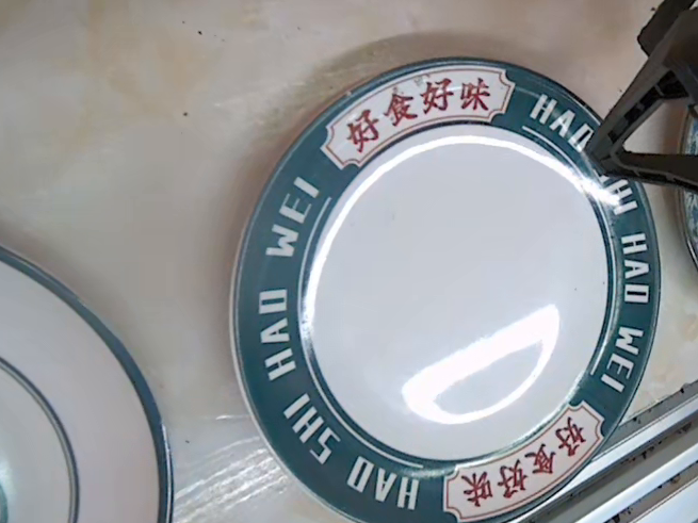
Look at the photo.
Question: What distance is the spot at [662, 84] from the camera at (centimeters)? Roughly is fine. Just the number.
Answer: 22

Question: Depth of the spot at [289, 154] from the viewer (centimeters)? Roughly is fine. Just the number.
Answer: 27

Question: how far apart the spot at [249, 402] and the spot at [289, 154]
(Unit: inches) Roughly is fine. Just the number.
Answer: 3

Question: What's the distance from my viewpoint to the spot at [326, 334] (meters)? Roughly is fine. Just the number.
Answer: 0.30

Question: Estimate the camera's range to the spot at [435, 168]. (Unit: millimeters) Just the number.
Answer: 298

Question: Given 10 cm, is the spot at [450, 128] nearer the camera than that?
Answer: no

